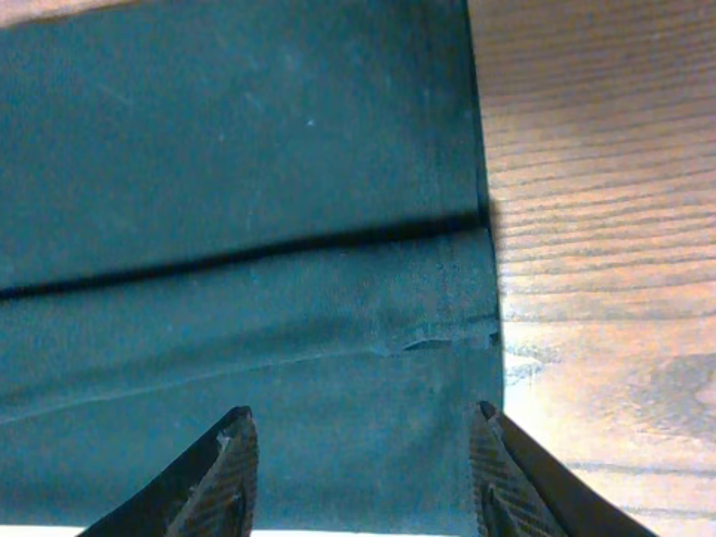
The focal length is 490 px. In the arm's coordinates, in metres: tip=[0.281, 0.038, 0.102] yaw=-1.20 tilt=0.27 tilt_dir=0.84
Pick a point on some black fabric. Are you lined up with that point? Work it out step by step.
Black fabric: at (190, 245)
Going straight down, the gripper lands at: (393, 302)
Offset right in the picture ≈ -0.090 m
Offset up in the picture ≈ 0.021 m
Picture right, in the arm's axes = (cos(yaw), sin(yaw)) = (cos(-1.20), sin(-1.20)) = (0.362, -0.932)
Picture up, in the arm's axes = (-sin(yaw), cos(yaw)) = (0.932, 0.362)
Move = offset right × picture right + offset up × picture up = -0.090 × (0.362, -0.932) + 0.021 × (0.932, 0.362) = (-0.013, 0.091) m
New position = tip + move = (0.281, 0.038) + (-0.013, 0.091) = (0.268, 0.129) m
Length of the move = √((-0.013)² + 0.091²) = 0.092 m
Lined up (within 0.02 m)? 0.092 ≥ 0.02, so no
